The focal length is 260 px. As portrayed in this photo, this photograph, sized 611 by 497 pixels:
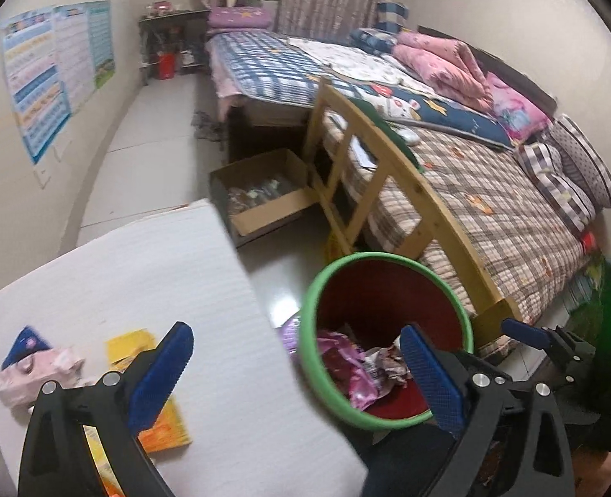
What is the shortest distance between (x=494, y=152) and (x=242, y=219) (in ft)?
4.382

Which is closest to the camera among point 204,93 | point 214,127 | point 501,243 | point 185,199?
point 501,243

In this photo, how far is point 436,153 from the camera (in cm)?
78.7

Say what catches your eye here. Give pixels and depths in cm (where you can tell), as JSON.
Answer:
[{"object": "pink tissue pack", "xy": [37, 374]}, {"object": "white table", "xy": [150, 274], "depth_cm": 30.6}]

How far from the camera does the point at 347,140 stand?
2.040 ft

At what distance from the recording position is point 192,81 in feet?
6.027

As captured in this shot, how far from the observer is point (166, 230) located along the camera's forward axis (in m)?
0.351

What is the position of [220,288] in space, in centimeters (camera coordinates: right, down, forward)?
(-10.9, 5.1, 31.6)

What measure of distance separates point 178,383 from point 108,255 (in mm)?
221

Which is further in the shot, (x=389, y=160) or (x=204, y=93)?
(x=204, y=93)

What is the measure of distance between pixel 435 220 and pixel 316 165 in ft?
1.899

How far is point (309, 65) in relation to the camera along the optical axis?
3.154 ft

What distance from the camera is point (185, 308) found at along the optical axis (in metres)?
0.290

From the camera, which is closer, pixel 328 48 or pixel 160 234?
pixel 160 234

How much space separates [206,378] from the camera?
247mm

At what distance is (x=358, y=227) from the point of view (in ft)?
2.105

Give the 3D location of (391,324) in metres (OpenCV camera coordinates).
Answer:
(0.160, 0.138, 0.443)

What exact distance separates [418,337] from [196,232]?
34.2 centimetres
